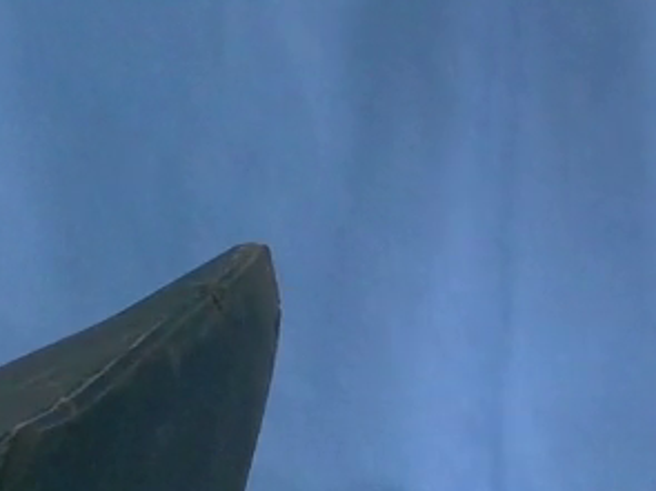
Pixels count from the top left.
From the camera, how far is the spot at (205,121)?
1) 26.8 centimeters
2) 12.9 centimeters
1
From the camera, how far is the spot at (138,109)?
1) 51.9 centimeters
2) 27.2 centimeters
2
From the camera, how far is the spot at (445,456)?
1) 27.7 centimeters
2) 51.6 centimeters
1
